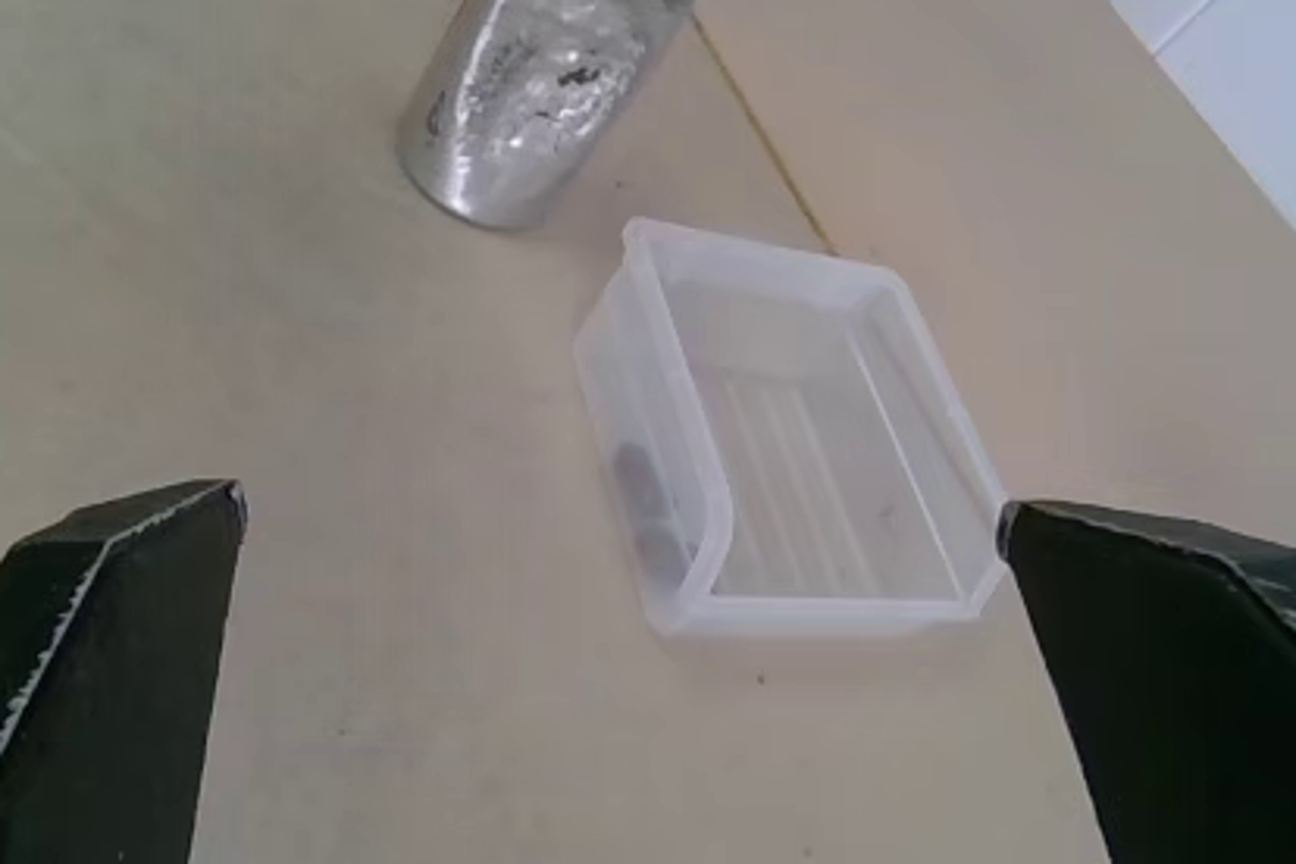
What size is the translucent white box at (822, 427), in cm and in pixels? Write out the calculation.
True size ≈ 10.2 cm
Edge pixels: (596, 427), (972, 427)
Apparent size = 972 - 596 = 376 px
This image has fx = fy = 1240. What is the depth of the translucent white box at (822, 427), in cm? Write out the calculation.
Distance from the camera = focal length × true size / apparent size = 1240 × 10.2 / 376 = 33.6 cm
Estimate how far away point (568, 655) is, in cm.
28.1
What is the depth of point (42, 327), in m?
0.267
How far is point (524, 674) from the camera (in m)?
0.273
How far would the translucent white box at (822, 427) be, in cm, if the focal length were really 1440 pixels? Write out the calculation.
Distance from the camera = focal length × true size / apparent size = 1440 × 10.2 / 376 = 39.1 cm
